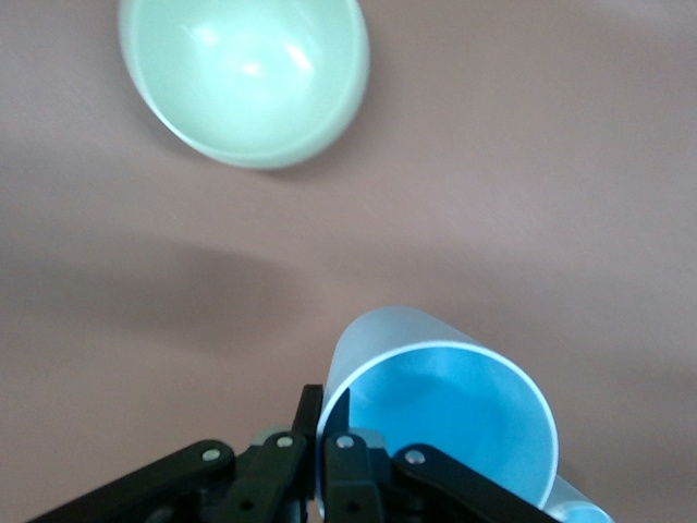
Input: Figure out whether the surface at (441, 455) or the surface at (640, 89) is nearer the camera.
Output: The surface at (441, 455)
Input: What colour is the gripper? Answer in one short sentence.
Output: The gripper is black.
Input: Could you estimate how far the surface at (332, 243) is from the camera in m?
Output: 0.326m
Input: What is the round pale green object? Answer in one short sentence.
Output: It is a bowl.
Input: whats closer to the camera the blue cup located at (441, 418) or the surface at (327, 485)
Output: The surface at (327, 485)
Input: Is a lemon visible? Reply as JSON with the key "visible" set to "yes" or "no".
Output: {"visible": "no"}
